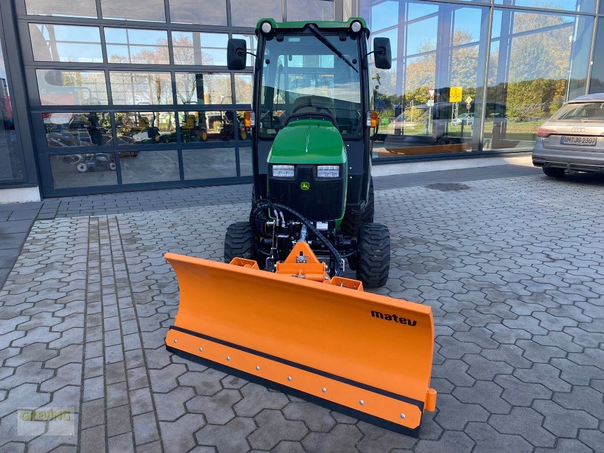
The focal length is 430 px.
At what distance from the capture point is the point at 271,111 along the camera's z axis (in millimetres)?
4473

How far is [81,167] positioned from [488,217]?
7.37 meters

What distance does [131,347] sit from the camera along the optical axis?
3197 mm

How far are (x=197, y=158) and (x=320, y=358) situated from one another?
732 cm

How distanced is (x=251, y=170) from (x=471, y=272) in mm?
6118

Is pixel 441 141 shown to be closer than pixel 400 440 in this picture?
No

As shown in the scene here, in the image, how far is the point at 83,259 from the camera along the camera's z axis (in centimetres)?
500

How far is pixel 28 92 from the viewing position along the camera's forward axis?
771 cm

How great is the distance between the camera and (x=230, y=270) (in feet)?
8.89

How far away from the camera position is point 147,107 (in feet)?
28.2

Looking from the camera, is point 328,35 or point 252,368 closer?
point 252,368

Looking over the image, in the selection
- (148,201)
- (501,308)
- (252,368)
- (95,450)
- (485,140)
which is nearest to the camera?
(95,450)

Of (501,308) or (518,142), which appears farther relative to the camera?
(518,142)

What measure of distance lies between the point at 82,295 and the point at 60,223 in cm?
300

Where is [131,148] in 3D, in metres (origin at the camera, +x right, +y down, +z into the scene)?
(-3.38, -1.55, 8.61)

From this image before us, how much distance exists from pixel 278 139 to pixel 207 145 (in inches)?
224

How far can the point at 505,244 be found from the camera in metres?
5.41

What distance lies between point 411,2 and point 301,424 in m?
10.6

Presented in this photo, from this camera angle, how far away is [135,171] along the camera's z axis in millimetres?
8750

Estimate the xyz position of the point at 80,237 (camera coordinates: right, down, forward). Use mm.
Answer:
(-2978, 148, 5840)

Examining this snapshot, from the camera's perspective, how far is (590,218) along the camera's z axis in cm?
650

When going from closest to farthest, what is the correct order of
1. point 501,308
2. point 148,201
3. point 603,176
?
point 501,308 < point 148,201 < point 603,176

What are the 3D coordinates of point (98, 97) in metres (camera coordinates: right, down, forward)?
(-3.86, -2.44, 8.24)
